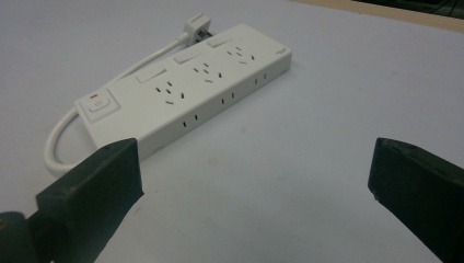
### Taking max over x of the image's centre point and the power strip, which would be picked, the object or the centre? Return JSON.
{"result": "the centre"}

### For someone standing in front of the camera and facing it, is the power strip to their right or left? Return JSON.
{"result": "right"}

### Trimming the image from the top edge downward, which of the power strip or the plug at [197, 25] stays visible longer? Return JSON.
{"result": "the power strip"}

